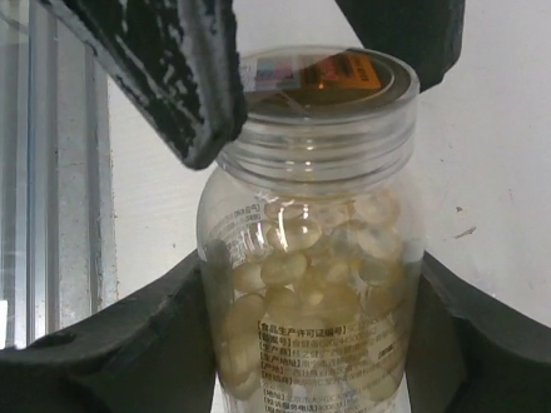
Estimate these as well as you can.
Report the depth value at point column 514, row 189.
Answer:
Approx. 12 inches.
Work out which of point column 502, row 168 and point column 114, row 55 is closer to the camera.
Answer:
Point column 114, row 55.
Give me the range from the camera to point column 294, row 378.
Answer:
Approx. 4 inches.
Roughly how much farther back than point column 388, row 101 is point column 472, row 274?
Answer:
Approx. 9 inches.
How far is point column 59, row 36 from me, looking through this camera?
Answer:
Approx. 15 inches.
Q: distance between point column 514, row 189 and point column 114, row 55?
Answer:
Approx. 12 inches.
